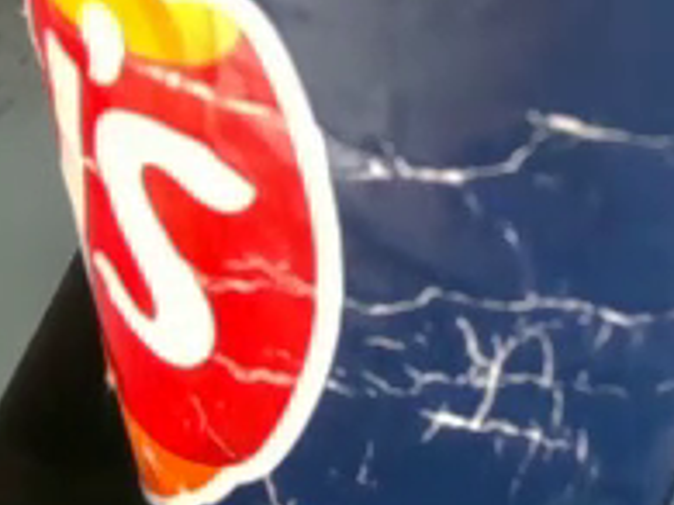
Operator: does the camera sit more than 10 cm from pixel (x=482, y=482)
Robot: No
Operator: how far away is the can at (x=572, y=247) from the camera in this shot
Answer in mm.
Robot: 49 mm
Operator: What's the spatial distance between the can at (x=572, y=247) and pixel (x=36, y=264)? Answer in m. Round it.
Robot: 0.42 m
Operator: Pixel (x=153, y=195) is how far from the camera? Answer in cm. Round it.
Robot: 5 cm
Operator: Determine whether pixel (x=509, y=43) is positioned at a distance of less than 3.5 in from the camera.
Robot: Yes
